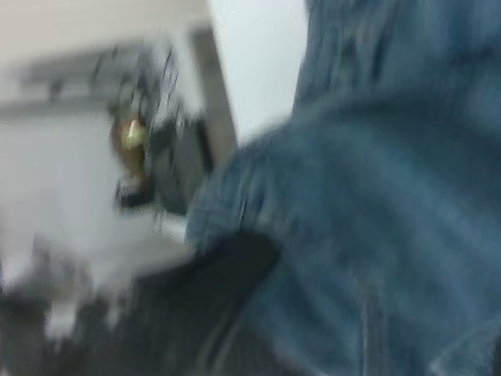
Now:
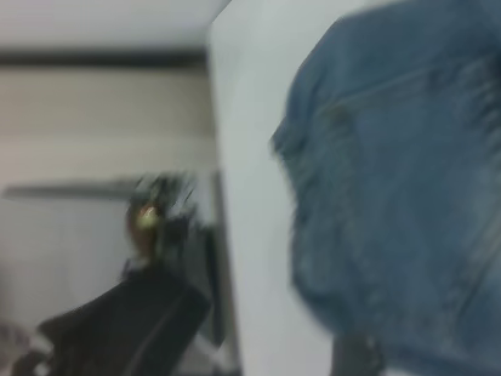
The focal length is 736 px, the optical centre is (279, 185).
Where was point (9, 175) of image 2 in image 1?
out of view
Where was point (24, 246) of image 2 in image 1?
[11, 185]
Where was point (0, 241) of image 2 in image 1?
out of view
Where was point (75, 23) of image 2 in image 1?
out of view
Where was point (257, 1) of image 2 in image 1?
out of view
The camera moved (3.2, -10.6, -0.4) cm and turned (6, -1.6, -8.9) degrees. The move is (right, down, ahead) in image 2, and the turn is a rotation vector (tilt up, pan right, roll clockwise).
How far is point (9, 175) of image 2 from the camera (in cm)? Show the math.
In image 1: out of view, so can't triangulate
Depth: about 101.0 cm
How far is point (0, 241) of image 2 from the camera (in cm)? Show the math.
In image 1: out of view, so can't triangulate
Depth: about 314.4 cm
